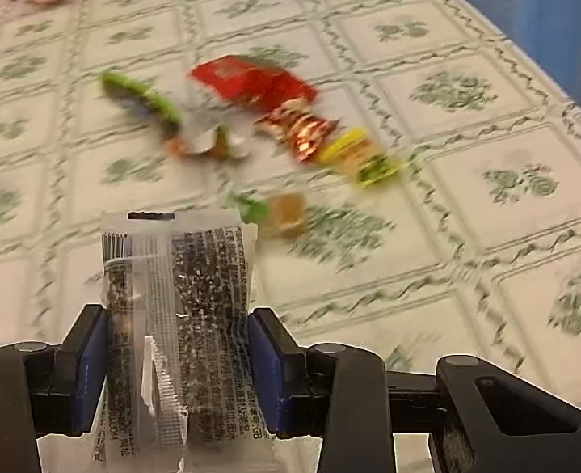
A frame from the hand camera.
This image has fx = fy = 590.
does the surface at (374, 424) sit closer to the lens than the surface at (253, 339) does -> Yes.
What's the camera's distance to the surface at (160, 255)? -> 14.7 centimetres.
what depth is the surface at (471, 201) at -> 29.8 centimetres.
Identify the one closer to the camera: the surface at (141, 78) or the surface at (515, 426). -> The surface at (515, 426).
How much distance separates the camera from the surface at (427, 301)? -> 26.3 centimetres.
If I drew a straight line from the surface at (471, 201) to the surface at (374, 424), how long would it be? -> 23.8 centimetres.
